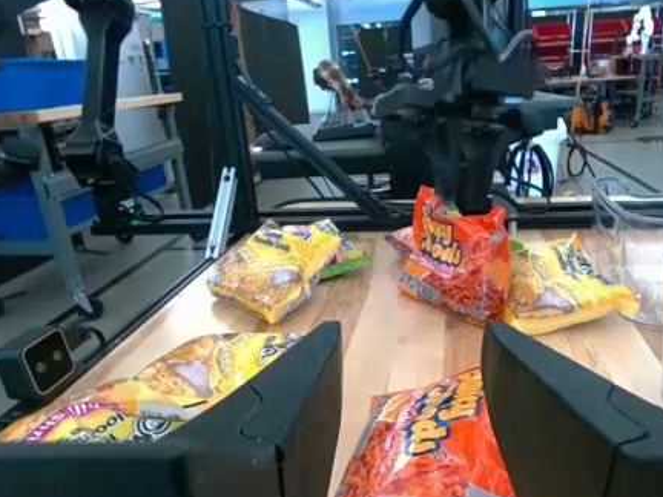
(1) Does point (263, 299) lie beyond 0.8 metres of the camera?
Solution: no
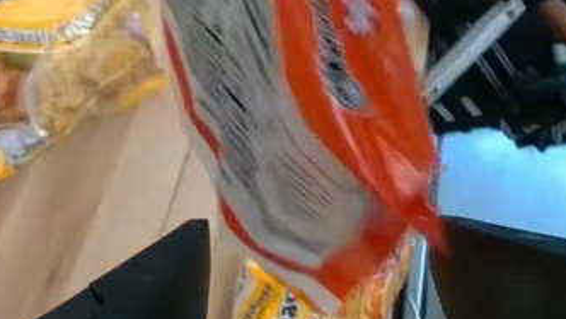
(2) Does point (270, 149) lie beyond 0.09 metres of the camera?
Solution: yes
